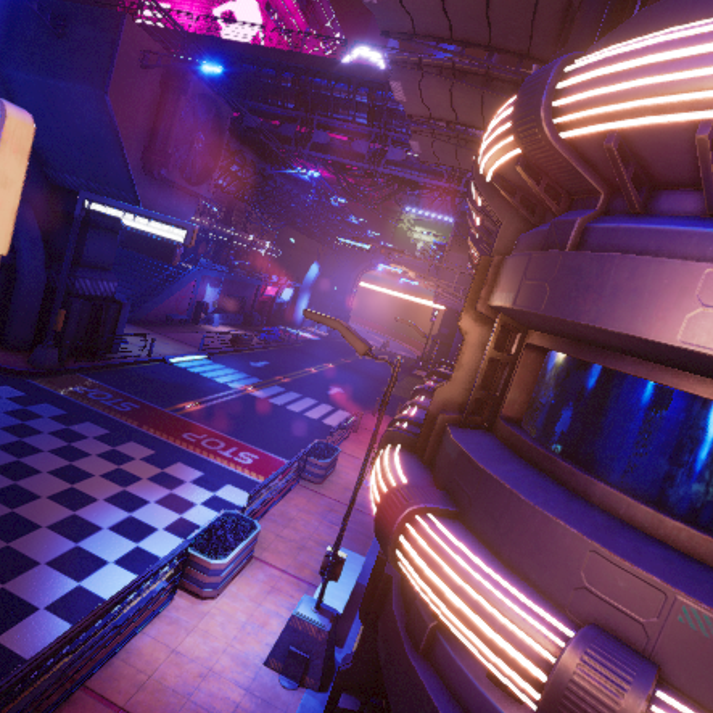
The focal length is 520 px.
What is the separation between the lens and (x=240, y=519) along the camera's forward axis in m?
12.2

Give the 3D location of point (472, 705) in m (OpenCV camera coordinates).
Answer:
(1.13, 3.49, 5.36)

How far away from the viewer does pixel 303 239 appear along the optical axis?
67.9m

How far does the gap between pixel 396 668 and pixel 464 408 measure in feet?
11.1

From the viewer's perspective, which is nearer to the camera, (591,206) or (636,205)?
(636,205)

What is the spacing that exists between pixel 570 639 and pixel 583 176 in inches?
164

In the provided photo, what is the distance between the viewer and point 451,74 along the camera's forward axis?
13.3 meters

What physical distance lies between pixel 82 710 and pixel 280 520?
7.49 metres

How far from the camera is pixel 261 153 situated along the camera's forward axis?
2870cm

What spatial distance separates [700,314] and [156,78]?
20.9 m

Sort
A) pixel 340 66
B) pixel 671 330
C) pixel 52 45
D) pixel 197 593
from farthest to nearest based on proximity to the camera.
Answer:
pixel 340 66 → pixel 52 45 → pixel 197 593 → pixel 671 330

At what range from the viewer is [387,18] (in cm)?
1135

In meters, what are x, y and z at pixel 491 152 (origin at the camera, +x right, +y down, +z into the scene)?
(1.60, -2.49, 6.36)

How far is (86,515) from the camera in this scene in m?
11.7

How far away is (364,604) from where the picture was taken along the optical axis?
8011 mm

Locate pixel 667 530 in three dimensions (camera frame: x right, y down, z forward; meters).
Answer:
(2.53, 1.42, 4.51)

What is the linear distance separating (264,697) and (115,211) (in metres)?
17.2

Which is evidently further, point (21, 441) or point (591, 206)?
point (21, 441)

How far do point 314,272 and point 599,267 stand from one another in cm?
6040

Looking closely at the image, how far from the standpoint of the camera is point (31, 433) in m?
14.6

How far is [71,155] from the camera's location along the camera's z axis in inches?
782

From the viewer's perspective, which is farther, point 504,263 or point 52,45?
point 52,45

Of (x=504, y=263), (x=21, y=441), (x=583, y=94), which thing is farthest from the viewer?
(x=21, y=441)
